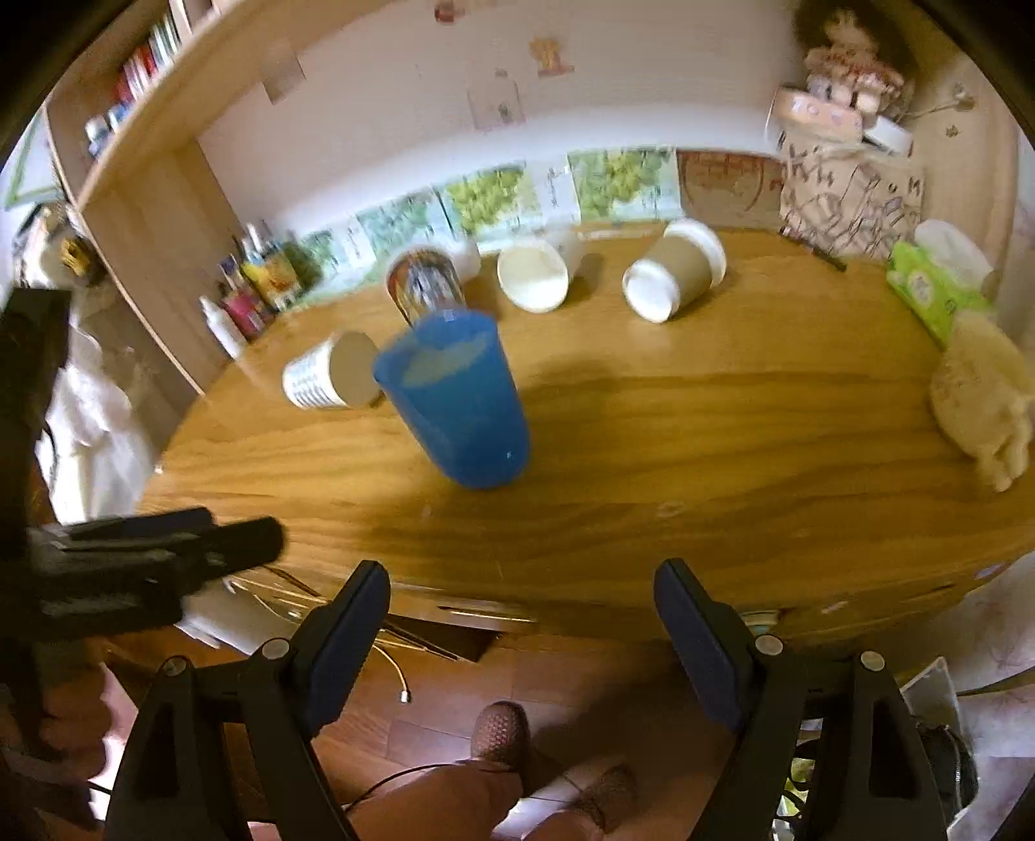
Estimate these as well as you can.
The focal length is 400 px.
the blue plastic cup located at (447, 378) measured width (centimetres) = 6.2
the blue plastic cup located at (447, 378) measured length (centimetres) = 11.0
depth to the white paper cup located at (336, 372) (centimetres) = 30.7
the blue plastic cup located at (447, 378) depth estimate (centimetres) = 18.2
range the white paper cup located at (336, 372) to the blue plastic cup located at (447, 378) (centimetres) = 17.8
